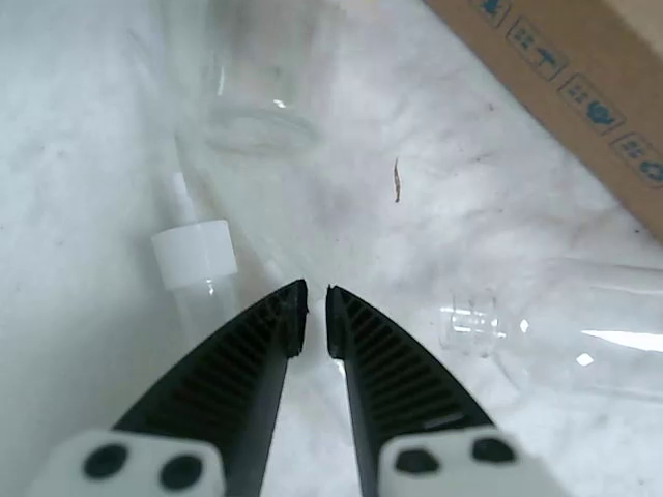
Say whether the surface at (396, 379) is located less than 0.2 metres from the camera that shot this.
Yes
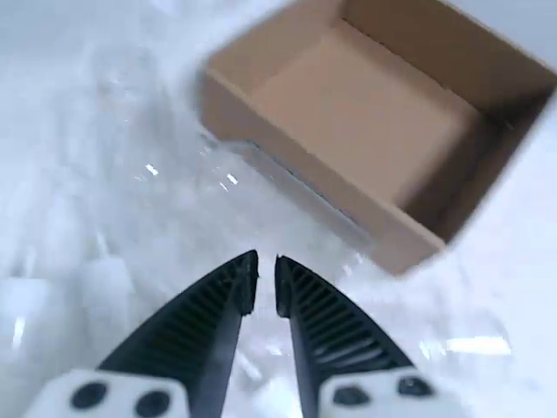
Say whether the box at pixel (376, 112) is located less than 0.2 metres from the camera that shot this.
No
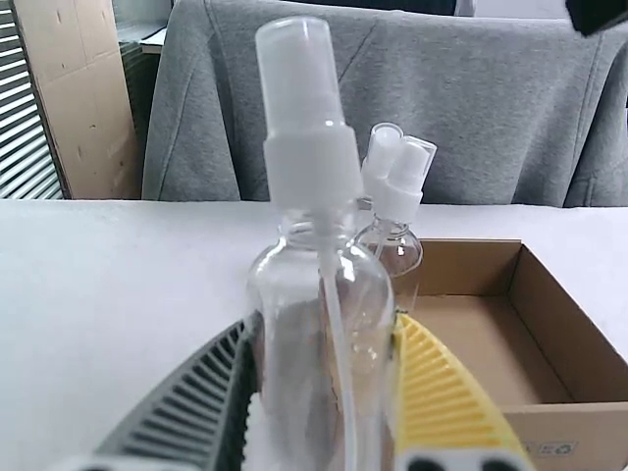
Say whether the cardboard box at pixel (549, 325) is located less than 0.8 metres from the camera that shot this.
Yes
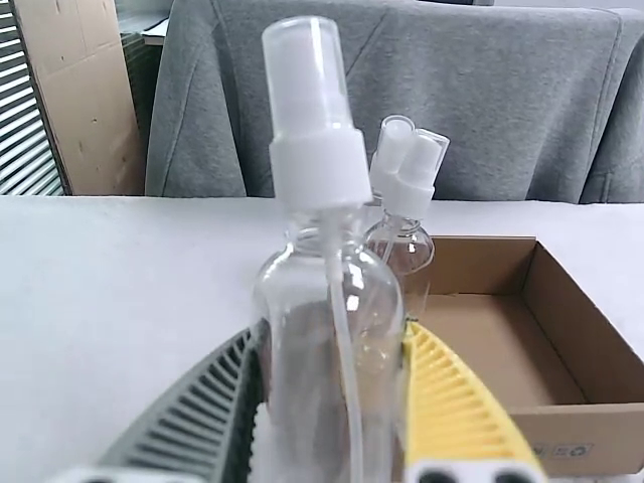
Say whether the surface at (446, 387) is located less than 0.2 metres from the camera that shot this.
Yes
